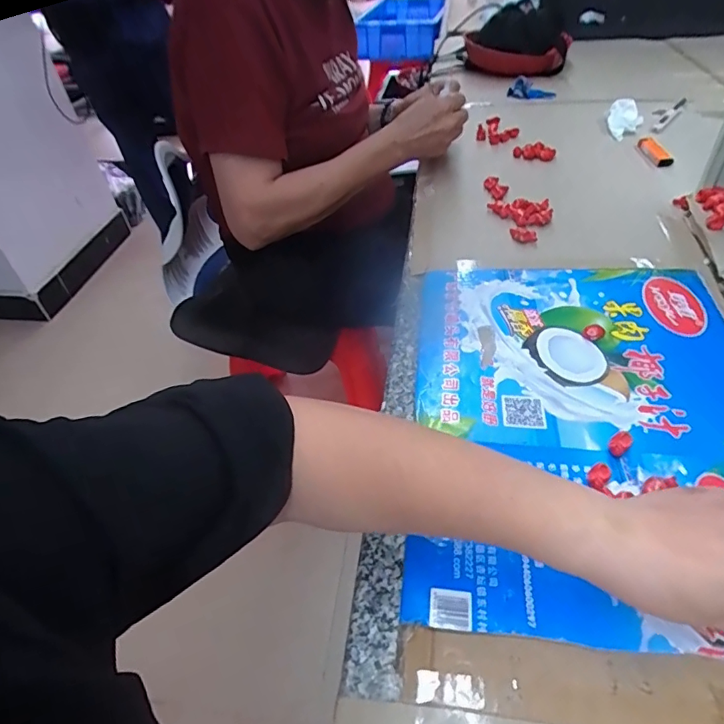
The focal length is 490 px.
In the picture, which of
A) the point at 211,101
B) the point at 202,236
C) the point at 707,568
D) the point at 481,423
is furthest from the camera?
the point at 202,236

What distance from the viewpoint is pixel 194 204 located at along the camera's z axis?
1024 mm

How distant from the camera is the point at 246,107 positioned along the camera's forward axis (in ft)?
2.225

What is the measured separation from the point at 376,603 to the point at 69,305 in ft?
8.247

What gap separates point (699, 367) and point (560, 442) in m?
0.161

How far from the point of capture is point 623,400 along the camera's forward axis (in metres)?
0.423

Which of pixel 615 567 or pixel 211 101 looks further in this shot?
pixel 211 101

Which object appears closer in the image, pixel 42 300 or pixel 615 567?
pixel 615 567

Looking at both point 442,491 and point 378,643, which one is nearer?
point 442,491

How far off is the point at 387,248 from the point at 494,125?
28.0cm

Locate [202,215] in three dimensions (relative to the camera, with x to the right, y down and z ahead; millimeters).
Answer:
(-360, -332, 1105)

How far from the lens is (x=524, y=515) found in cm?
26.2

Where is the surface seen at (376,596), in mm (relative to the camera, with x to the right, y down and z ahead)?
(10, 160, 333)

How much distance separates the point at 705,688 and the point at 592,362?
0.259 metres

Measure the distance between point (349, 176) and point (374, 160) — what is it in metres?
0.043

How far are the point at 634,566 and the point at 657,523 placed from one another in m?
0.027

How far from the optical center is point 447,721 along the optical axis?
0.900 feet

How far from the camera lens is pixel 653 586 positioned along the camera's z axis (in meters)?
0.256

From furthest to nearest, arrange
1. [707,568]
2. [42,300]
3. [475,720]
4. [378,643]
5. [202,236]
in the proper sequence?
[42,300] > [202,236] > [378,643] > [475,720] > [707,568]

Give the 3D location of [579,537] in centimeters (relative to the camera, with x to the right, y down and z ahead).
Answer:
(11.5, 9.3, 25.9)

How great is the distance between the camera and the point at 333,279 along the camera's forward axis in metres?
0.934

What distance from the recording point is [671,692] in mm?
275

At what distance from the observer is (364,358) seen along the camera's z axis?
3.265 ft
